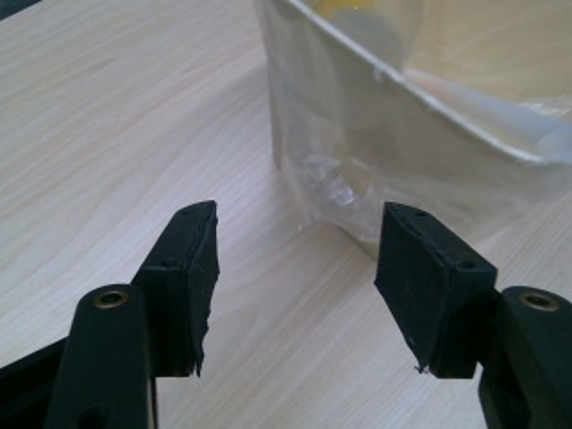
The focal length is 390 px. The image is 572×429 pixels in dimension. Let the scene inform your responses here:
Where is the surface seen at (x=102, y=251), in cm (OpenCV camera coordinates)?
(-12.4, 2.5, 25.5)

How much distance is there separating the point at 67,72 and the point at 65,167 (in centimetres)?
9.9

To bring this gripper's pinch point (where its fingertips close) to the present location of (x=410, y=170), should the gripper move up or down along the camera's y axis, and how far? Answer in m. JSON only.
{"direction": "up", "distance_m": 0.025}

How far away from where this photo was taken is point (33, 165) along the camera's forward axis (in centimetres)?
28.2

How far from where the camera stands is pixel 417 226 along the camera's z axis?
0.296 ft

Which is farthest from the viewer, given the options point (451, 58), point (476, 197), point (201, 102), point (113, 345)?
point (201, 102)

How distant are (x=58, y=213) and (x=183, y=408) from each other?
15.9 cm

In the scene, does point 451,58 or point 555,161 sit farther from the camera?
point 451,58

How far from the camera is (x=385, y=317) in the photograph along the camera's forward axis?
0.802 ft

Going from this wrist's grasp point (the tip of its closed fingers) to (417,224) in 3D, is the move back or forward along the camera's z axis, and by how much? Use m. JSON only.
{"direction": "back", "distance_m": 0.022}

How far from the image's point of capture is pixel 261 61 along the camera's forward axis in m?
0.335

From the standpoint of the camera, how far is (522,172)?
129 mm

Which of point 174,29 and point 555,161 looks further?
point 174,29

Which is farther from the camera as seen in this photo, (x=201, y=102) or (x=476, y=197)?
(x=201, y=102)

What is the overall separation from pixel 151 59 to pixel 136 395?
33.9 centimetres

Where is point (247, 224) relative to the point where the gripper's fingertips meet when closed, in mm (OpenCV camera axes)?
(-31, -1, 154)

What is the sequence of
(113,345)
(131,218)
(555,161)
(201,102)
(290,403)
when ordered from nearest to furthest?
(113,345)
(555,161)
(290,403)
(131,218)
(201,102)

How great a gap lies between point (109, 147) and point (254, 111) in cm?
11.6

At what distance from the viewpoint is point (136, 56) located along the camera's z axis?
0.333 meters

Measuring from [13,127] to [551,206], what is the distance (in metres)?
0.410

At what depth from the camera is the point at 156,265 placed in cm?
7.4

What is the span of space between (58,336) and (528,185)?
0.256 metres

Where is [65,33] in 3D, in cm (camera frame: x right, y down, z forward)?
(-20.3, -16.6, 34.3)

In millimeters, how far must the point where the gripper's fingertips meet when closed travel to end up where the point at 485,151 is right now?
69

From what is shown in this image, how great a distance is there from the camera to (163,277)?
0.073 meters

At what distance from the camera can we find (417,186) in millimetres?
160

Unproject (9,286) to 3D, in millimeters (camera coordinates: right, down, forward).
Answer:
(-180, 47, 242)
